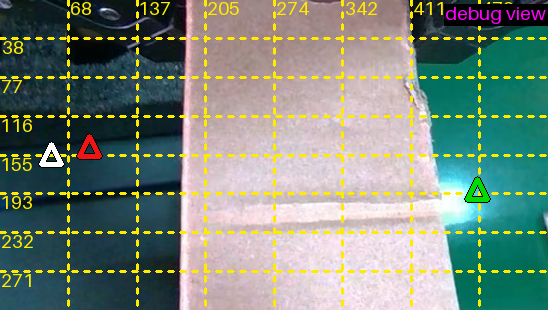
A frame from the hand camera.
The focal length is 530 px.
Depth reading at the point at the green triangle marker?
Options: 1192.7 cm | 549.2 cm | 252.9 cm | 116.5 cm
116.5 cm
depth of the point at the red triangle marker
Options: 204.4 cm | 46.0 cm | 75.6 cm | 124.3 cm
46.0 cm
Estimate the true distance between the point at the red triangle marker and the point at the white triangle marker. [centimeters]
2.9 cm
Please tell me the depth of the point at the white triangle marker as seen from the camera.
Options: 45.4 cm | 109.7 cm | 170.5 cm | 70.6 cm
45.4 cm
